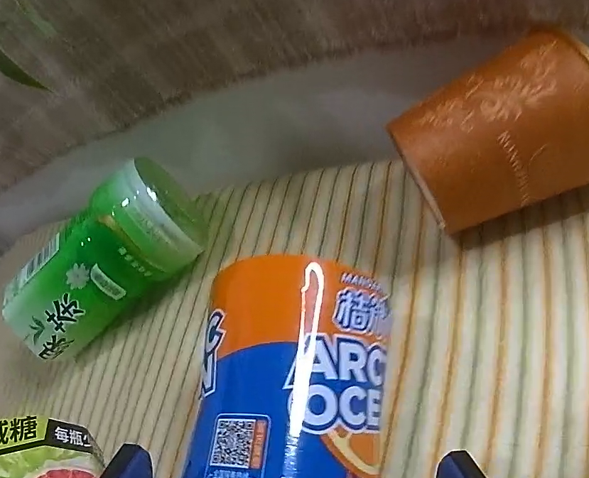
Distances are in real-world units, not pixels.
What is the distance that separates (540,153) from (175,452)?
0.195 m

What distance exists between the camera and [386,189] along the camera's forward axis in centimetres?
21.3

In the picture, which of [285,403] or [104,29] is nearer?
[285,403]

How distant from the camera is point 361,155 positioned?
9.63 inches

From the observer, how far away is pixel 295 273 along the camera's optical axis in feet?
0.416

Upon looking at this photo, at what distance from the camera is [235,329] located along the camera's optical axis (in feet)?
0.401

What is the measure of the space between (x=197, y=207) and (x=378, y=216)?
11.4cm

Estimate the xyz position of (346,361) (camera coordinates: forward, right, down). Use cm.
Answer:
(11.6, 1.4, 3.3)

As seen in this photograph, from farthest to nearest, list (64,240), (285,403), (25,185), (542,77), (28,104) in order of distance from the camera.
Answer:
(25,185) > (28,104) > (64,240) > (542,77) > (285,403)

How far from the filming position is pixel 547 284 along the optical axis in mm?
152

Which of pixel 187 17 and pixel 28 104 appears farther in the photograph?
pixel 28 104

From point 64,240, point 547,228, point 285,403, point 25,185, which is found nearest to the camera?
point 285,403

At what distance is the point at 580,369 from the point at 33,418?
21.7 centimetres

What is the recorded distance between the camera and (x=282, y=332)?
0.117 m

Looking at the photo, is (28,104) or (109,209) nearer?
(109,209)

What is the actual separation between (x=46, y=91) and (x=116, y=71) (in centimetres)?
5.6

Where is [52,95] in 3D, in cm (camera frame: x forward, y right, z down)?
(23.4, -14.7, -9.7)

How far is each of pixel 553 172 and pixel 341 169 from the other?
120 mm

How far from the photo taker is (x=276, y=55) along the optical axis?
0.663 feet

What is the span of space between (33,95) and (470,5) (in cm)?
24.8

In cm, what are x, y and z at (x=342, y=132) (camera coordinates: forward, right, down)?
(23.8, 2.6, -6.0)

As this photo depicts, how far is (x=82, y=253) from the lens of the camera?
0.666 ft

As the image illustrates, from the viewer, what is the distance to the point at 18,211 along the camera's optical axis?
14.20 inches
